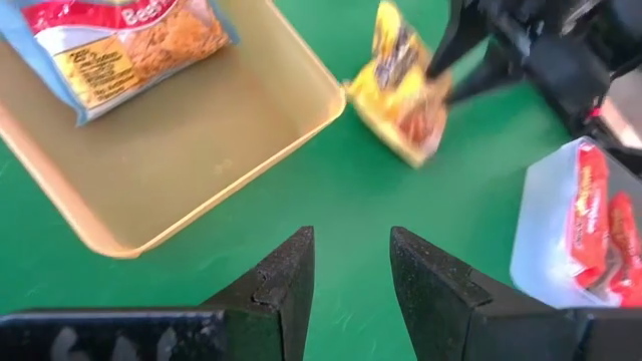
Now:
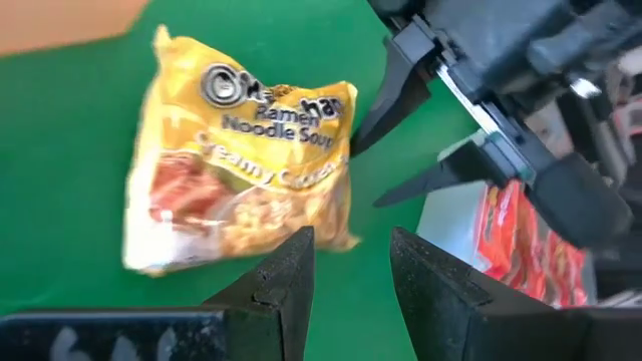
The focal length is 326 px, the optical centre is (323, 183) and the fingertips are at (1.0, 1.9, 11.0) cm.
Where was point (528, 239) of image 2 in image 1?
[625, 237]
